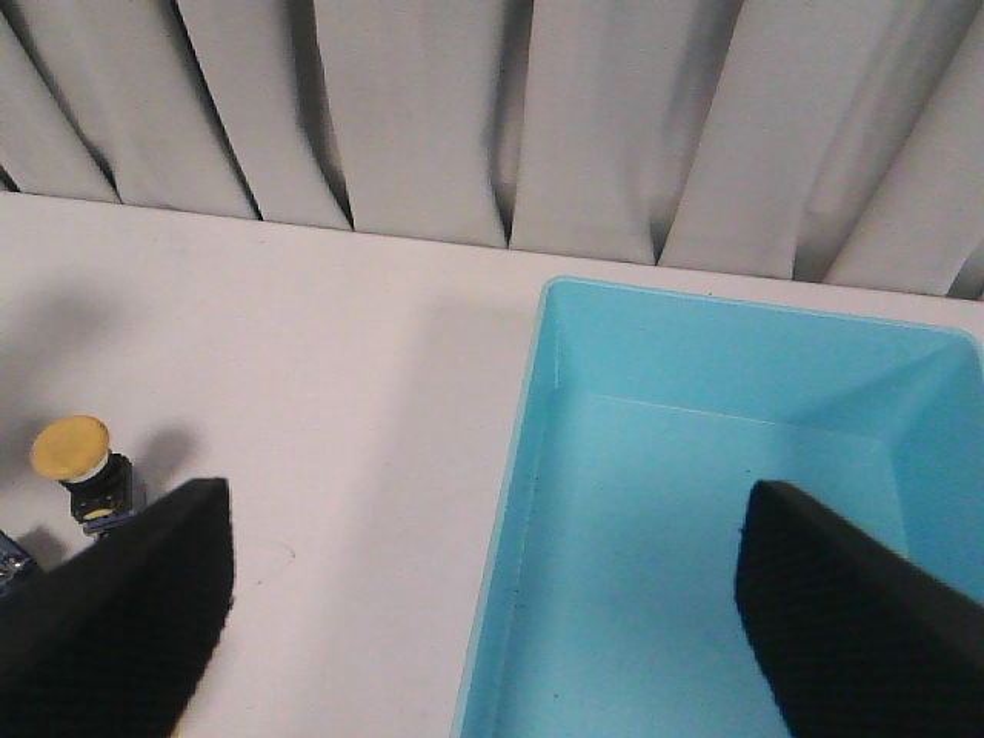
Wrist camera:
- I need to center on the yellow button at (73, 445). Shift left or right?
- Left
- How far is it, along the gripper's heading, from the fingertips to the yellow button at (73, 445)? No need to be exact.
- 25 cm
